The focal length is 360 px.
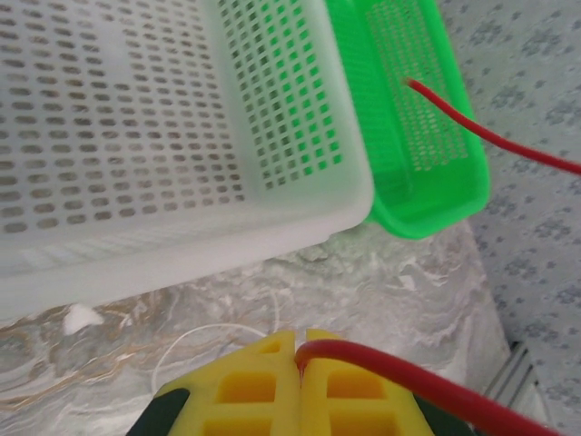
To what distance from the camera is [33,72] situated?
22.8 cm

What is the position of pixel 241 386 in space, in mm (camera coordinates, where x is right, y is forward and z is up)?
(-11, 71, -34)

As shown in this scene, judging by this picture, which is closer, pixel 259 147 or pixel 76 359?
pixel 76 359

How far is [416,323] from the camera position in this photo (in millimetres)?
444

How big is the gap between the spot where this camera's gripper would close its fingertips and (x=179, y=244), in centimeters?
9.6

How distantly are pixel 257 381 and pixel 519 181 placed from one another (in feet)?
2.18

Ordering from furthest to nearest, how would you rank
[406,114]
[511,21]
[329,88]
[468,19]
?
[468,19], [511,21], [406,114], [329,88]

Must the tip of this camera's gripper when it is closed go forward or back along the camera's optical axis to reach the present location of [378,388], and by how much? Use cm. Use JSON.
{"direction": "back", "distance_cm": 2.5}

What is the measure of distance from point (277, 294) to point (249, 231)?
0.14m

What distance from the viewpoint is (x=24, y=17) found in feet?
0.76

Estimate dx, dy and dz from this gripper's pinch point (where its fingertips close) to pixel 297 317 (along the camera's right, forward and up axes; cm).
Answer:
(0.1, 23.6, -5.6)

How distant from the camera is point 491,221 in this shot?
2.119 feet

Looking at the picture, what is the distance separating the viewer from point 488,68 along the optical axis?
600mm

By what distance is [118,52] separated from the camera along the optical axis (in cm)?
26.8

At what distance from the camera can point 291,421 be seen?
0.06 m

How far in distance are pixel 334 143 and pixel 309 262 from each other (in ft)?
0.42

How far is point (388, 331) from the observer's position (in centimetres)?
40.6

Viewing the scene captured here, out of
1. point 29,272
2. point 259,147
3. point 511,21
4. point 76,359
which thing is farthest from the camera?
point 511,21

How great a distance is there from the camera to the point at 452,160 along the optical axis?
1.520 feet

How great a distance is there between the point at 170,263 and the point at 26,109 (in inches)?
6.17

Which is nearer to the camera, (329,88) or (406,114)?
(329,88)

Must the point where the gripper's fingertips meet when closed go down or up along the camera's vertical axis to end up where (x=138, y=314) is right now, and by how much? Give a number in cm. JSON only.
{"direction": "down", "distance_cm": 3.1}

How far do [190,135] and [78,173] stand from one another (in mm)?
94

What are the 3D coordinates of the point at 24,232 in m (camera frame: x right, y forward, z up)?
(-0.159, 0.208, -0.009)

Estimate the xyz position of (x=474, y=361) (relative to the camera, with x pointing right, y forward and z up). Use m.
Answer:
(0.262, 0.516, -0.209)

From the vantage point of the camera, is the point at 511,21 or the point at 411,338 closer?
the point at 411,338

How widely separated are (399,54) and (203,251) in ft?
1.43
